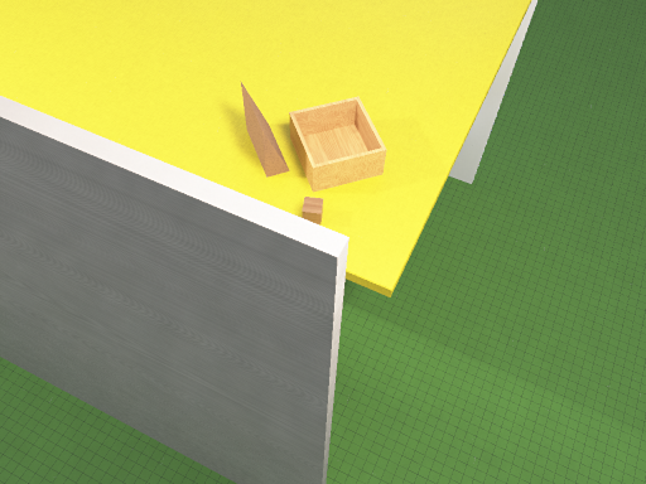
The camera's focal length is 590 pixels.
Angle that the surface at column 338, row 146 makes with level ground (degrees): 0 degrees
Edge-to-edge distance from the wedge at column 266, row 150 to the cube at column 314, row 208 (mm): 96 mm
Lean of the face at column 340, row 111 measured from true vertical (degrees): 0 degrees
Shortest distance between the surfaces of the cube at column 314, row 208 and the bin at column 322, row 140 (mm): 39 mm
